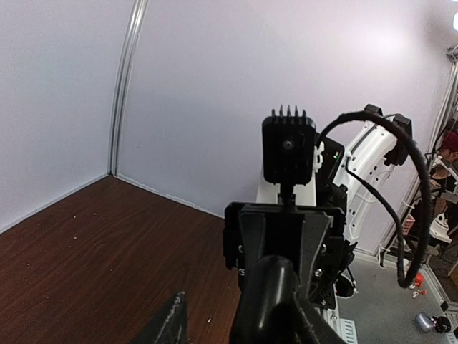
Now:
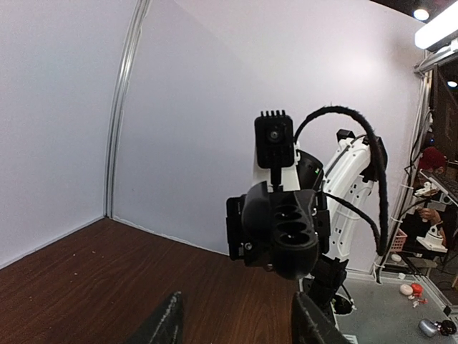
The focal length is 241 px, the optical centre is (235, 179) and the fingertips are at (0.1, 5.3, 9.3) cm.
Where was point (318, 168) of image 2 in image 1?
[338, 151]
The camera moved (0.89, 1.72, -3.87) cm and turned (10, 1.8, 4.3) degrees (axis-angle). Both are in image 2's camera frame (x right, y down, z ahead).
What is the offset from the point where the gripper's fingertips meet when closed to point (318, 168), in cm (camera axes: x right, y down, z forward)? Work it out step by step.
Same point in image 1: (338, 151)
Lens distortion: too large to triangulate
Depth by eye: about 30.6 cm
Right of the camera: about 11.0 cm
Down from the camera: about -1.5 cm
Offset = (right, down, depth) - fingertips = (11.0, -1.5, 30.6) - (0.1, 5.3, 9.3) = (10.9, -6.8, 21.3) cm
Is that point where the fingertips would close? no
